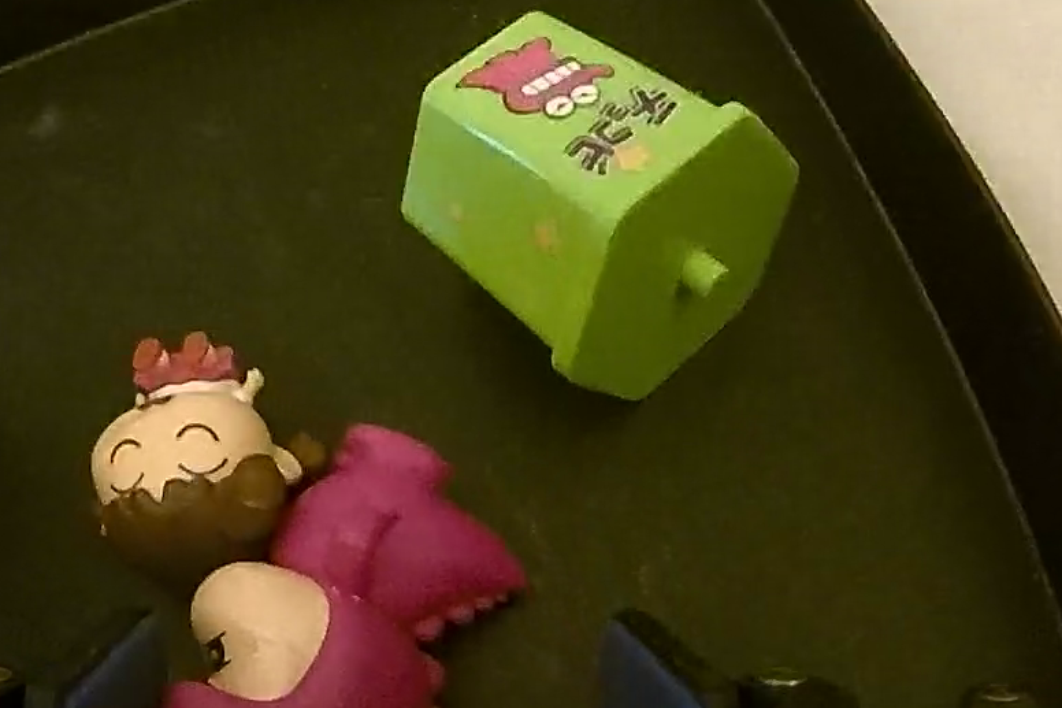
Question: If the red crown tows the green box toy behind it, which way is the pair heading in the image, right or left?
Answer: Left.

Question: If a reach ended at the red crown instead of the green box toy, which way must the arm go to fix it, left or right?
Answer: Right.

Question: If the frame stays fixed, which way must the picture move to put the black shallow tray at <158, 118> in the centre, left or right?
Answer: Right.

